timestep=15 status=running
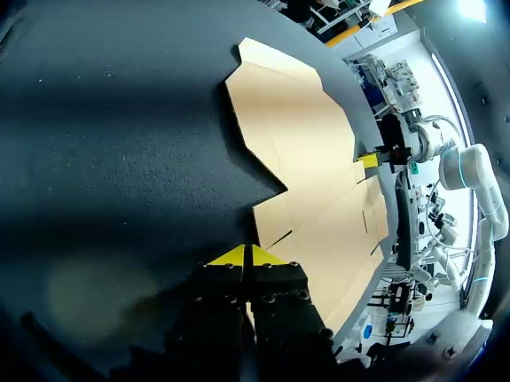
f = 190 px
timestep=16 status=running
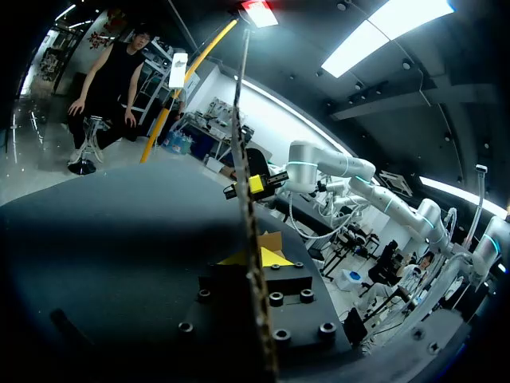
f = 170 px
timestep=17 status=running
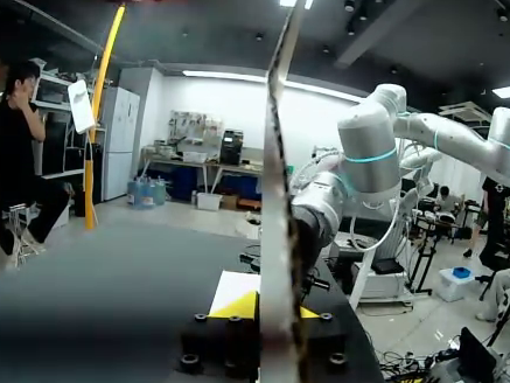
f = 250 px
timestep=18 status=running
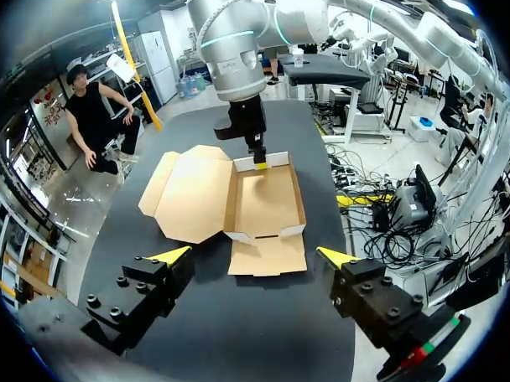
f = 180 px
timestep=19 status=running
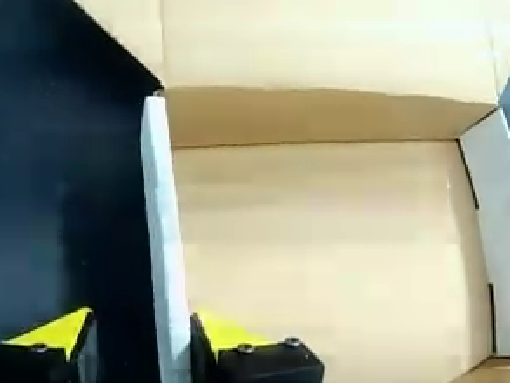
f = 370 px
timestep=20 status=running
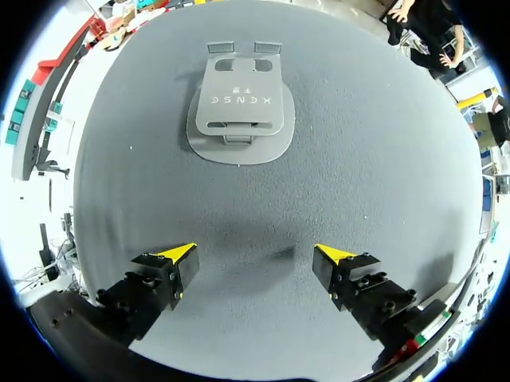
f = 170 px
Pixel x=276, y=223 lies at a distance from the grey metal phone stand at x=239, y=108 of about 3.3 inches.
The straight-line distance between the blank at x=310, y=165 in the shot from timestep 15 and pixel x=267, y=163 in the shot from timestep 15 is 2.7 inches.
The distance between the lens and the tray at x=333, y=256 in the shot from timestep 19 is 5.9 inches.
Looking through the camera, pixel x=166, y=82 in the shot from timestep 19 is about 3.9 inches away.
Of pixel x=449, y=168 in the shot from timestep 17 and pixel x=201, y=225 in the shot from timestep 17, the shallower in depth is pixel x=201, y=225 in the shot from timestep 17.
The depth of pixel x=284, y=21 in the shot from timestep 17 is 128.9 inches.
